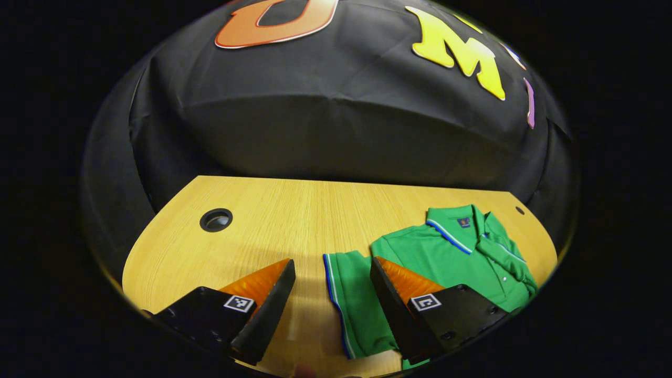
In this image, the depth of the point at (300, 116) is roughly 253 millimeters.
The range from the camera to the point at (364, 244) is 197 millimeters.
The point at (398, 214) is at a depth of 257 millimeters.
